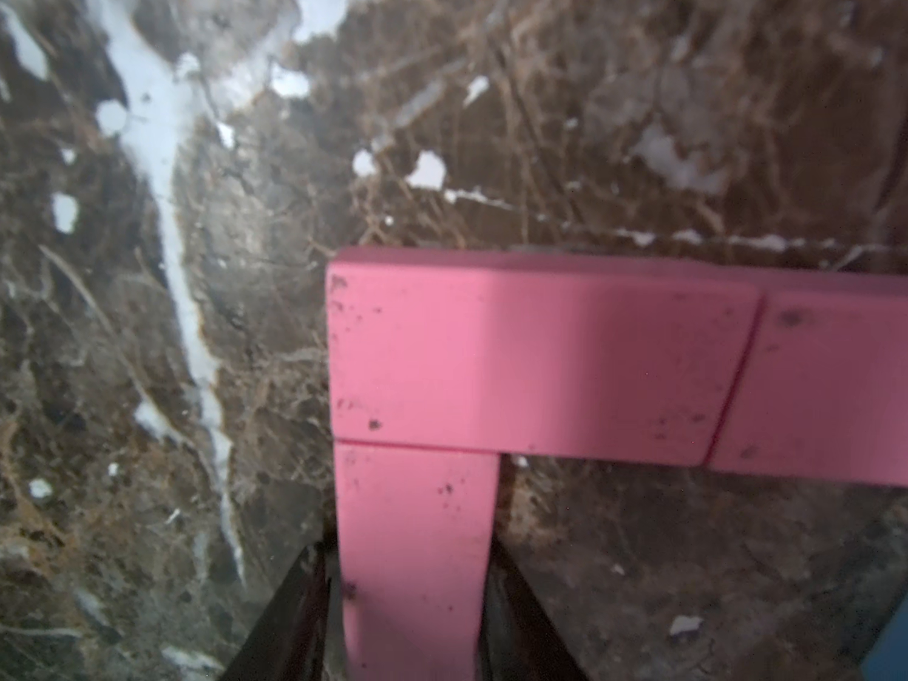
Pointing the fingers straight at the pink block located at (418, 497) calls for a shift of 3 millimetres right and 28 millimetres up.
